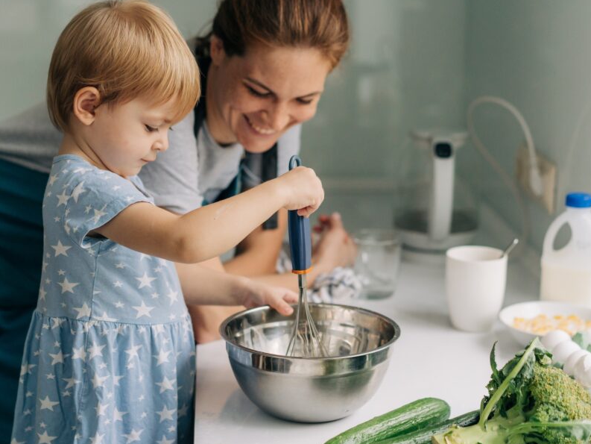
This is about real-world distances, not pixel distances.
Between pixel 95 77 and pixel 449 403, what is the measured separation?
0.59 m

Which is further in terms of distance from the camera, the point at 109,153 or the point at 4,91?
the point at 4,91

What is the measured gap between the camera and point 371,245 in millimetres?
1502

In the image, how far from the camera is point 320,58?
131 centimetres

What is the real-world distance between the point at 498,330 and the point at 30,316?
0.76 m

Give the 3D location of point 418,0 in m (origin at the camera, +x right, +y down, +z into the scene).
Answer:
(0.31, -0.55, 2.09)

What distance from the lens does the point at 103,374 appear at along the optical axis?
3.33 ft

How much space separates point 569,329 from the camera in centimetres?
122

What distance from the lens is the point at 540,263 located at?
5.16ft

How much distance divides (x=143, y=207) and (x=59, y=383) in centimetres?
27

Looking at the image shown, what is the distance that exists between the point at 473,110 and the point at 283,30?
37.9 inches

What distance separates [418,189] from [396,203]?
0.26 metres

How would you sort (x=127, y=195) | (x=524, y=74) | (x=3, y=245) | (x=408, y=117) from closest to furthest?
(x=127, y=195)
(x=3, y=245)
(x=524, y=74)
(x=408, y=117)

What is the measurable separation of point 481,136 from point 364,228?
15.4 inches

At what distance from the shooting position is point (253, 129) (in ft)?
4.52

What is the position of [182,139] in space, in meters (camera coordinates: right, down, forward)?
(-0.18, -0.13, 1.33)

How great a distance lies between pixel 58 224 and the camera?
39.9 inches

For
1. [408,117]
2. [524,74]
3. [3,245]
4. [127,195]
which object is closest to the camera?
[127,195]

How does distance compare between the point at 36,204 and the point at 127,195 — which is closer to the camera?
the point at 127,195

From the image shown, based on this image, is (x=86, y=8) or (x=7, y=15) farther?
(x=7, y=15)

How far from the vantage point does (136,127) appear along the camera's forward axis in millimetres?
1018

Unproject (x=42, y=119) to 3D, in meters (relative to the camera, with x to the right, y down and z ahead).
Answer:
(-0.43, -0.17, 1.41)

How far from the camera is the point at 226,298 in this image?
1.22 metres
